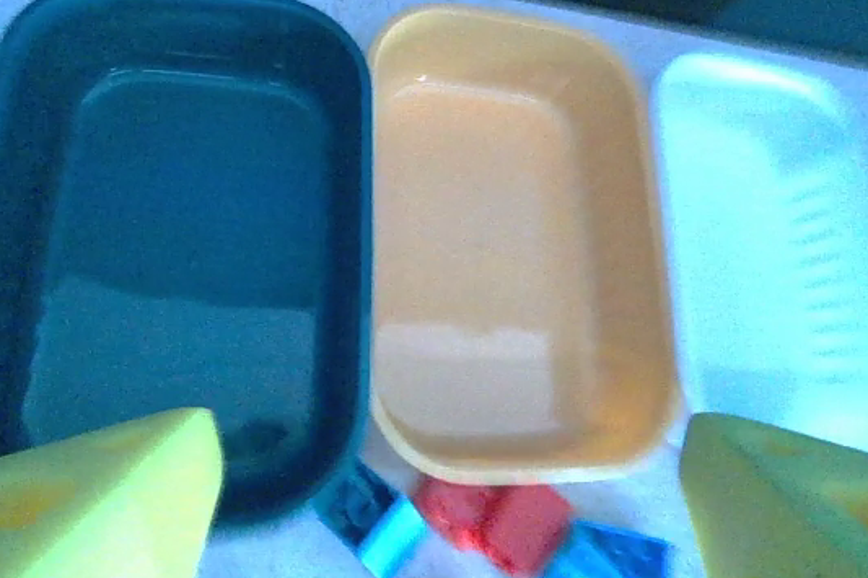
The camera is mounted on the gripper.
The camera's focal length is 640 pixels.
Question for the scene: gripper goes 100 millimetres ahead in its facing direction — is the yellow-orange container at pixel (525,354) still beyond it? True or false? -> True
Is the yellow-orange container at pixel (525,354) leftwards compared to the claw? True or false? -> False
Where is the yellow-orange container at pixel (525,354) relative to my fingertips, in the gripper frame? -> Right 44 millimetres; down 165 millimetres; forward 219 millimetres
